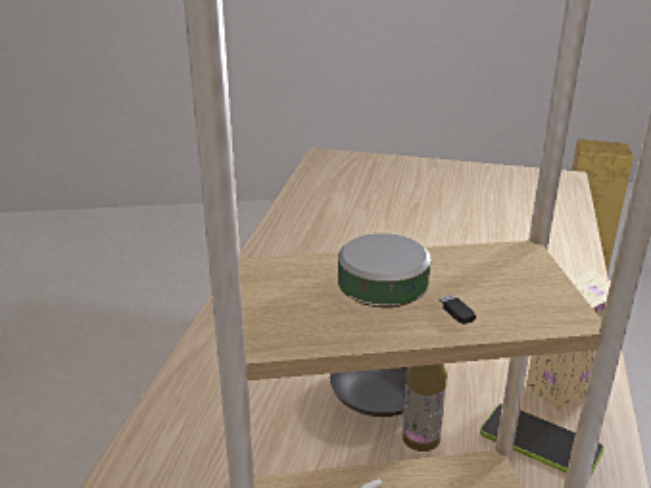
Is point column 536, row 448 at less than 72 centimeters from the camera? no
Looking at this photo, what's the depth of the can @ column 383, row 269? about 65 centimeters
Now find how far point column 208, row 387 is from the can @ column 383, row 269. about 49 centimeters
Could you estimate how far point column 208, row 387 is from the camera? about 105 centimeters
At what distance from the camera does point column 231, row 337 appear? about 56 centimeters
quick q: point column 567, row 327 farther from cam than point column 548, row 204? no
